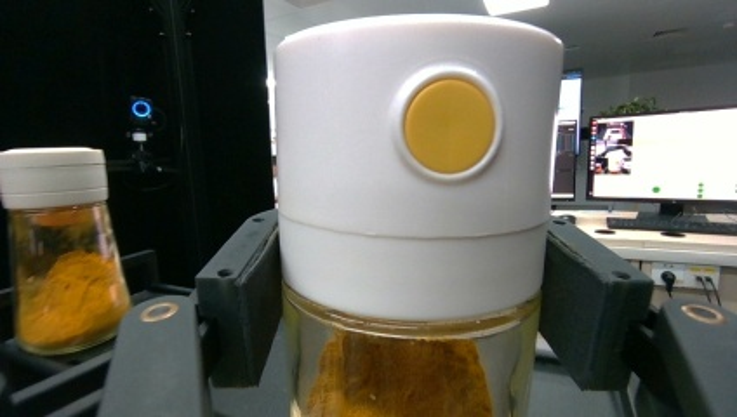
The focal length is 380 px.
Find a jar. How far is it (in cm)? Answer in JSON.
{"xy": [418, 174], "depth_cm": 6.4}
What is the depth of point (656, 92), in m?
4.65
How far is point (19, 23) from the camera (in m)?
0.95
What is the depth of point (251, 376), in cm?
7.6
